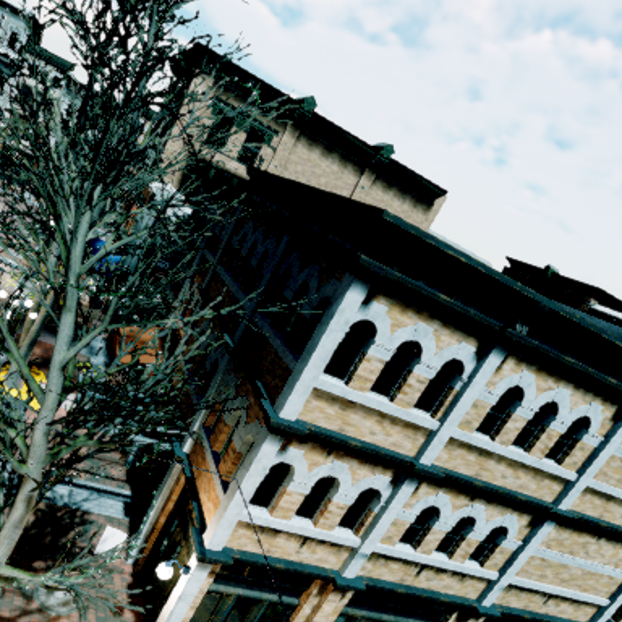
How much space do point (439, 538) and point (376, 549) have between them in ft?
4.84

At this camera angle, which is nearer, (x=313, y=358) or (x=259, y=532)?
(x=313, y=358)

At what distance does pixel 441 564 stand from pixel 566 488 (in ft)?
9.98

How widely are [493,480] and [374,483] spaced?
8.70 feet

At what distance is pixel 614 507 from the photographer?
12.4 meters

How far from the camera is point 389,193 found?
30884 millimetres

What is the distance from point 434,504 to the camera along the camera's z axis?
10.3 meters

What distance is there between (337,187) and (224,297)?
1799 cm

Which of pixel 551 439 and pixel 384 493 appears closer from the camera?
pixel 384 493

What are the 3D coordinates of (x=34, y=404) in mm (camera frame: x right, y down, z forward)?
(-9152, 3093, 15790)

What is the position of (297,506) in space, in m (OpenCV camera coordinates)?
(-0.27, 3.58, 9.21)

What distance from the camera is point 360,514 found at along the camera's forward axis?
1005 cm

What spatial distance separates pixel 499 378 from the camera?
9799mm

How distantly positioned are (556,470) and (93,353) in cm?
1803

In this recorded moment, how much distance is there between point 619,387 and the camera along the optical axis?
35.0 feet

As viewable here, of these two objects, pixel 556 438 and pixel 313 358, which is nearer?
pixel 313 358

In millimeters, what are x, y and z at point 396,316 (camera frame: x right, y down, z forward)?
(1288, 137, 8568)

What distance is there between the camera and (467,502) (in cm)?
1069

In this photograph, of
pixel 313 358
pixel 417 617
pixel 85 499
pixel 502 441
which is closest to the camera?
pixel 313 358

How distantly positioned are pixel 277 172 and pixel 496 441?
20704mm

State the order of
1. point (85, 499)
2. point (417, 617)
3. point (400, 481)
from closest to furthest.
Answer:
point (400, 481)
point (417, 617)
point (85, 499)

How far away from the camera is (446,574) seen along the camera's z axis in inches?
444

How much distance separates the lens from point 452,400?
31.4ft
